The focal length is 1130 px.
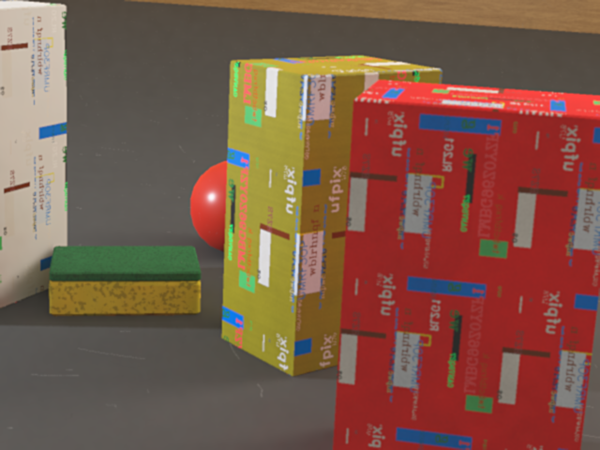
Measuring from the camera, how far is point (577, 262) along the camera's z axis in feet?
1.398

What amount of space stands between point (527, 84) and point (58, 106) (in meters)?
1.258

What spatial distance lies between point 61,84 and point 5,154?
2.45 inches

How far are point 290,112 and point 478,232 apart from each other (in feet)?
0.513

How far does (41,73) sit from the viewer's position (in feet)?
2.176

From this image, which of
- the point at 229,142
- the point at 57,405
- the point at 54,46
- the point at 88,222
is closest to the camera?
the point at 57,405

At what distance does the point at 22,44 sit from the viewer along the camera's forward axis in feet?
2.114

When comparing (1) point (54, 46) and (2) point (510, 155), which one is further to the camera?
(1) point (54, 46)

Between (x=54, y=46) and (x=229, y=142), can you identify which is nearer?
(x=229, y=142)

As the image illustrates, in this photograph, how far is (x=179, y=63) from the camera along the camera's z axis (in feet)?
6.180

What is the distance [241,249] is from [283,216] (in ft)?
0.146

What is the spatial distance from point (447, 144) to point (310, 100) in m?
0.135

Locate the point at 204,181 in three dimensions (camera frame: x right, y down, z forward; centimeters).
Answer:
(-6.5, -3.0, 77.6)

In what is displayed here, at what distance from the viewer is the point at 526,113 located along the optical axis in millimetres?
417

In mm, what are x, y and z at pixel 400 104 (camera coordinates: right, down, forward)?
(38, -45, 426)

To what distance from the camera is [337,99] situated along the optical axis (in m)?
0.557

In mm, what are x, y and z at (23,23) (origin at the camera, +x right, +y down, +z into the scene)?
(-157, -114, 642)

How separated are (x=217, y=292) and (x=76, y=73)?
1.060 meters

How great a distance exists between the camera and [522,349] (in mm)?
438

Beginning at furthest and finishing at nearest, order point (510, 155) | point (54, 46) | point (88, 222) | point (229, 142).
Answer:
point (88, 222) → point (54, 46) → point (229, 142) → point (510, 155)

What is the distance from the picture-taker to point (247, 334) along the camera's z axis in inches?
24.02

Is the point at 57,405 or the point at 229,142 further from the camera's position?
the point at 229,142

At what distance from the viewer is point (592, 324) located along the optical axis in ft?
1.413
